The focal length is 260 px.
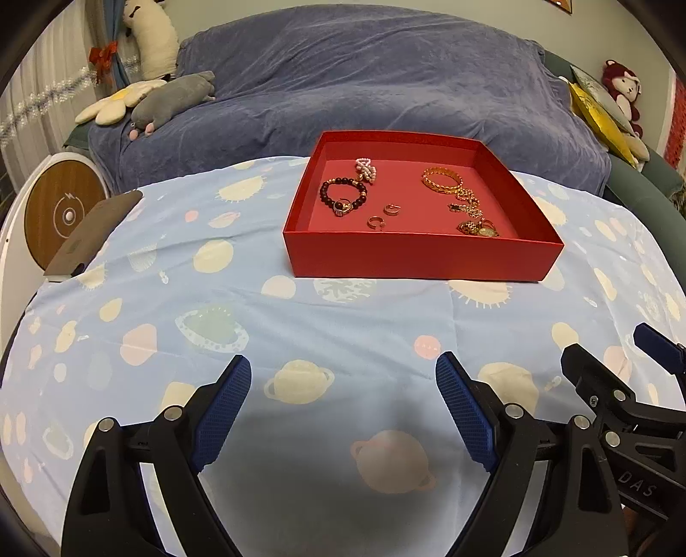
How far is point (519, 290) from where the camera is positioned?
0.208 meters

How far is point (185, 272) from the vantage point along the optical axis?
9.15 inches

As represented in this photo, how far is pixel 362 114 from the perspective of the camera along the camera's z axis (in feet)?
2.199

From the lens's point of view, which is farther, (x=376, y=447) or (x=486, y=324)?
(x=486, y=324)

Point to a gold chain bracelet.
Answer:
(442,180)

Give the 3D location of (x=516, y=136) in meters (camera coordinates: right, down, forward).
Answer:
(0.576, -0.510, 0.647)

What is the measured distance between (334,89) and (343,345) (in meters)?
0.968

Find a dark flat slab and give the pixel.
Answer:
[91,236]

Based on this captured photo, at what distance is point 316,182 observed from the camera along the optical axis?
30.1 centimetres

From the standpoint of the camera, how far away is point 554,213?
294 millimetres

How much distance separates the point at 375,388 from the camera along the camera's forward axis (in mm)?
162

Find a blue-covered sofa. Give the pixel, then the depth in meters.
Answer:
(365, 86), 0.796 meters

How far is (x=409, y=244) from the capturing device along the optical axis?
0.189m

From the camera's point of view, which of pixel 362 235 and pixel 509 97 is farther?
pixel 509 97

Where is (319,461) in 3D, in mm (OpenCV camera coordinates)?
(-15, 102, 132)

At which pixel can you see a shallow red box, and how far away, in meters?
[422, 259], 0.200 meters

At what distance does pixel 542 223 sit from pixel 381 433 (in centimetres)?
23.5

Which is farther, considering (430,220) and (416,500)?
(430,220)

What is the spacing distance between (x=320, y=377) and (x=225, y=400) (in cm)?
9.0

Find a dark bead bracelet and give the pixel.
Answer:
[344,196]

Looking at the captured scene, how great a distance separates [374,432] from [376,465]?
0.071 ft

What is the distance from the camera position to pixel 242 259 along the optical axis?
24.0 cm
